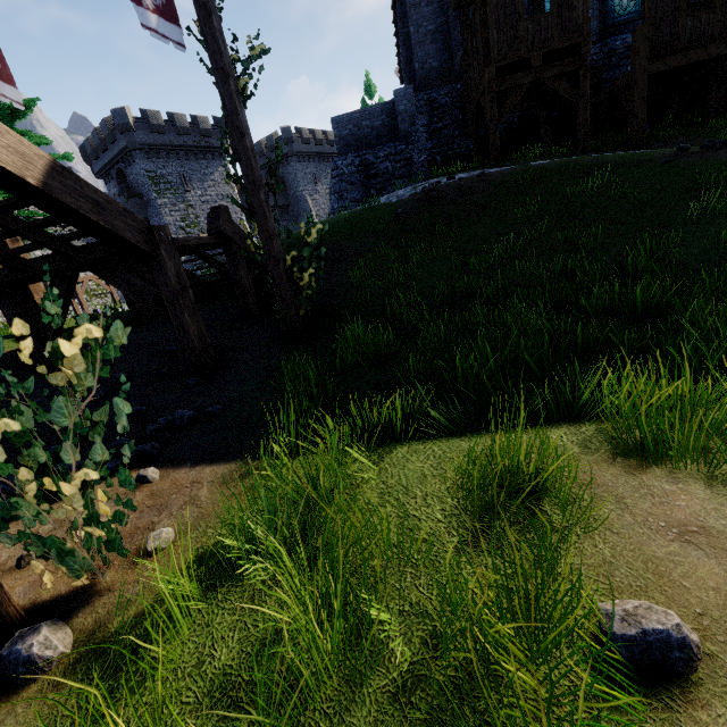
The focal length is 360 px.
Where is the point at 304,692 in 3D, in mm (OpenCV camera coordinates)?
(-244, 1369, 1514)

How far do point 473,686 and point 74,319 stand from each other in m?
11.4

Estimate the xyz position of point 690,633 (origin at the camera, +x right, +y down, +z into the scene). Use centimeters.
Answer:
(125, 103, 139)

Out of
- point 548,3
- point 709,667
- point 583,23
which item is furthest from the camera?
point 548,3

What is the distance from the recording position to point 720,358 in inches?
125

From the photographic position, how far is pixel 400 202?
1188 centimetres

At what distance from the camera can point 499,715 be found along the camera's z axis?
4.09 ft

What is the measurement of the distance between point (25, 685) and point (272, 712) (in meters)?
1.46

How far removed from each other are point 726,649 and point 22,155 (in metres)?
6.69

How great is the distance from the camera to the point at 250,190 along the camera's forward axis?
669cm

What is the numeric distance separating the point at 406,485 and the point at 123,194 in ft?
141

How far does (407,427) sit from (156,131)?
143ft

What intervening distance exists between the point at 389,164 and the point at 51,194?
17.1 metres

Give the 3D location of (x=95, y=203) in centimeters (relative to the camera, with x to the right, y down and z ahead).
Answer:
(-356, -212, 483)

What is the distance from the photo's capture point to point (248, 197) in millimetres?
7055

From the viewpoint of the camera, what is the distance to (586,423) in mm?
2939

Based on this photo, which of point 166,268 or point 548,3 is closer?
point 166,268

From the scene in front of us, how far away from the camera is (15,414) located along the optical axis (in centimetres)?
212

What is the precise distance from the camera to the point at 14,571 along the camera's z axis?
2656 millimetres

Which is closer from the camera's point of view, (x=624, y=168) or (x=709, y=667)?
(x=709, y=667)

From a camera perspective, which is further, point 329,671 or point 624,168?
point 624,168

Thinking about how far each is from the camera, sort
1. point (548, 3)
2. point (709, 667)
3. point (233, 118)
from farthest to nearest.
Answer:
point (548, 3) → point (233, 118) → point (709, 667)

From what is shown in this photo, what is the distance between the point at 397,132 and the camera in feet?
61.1
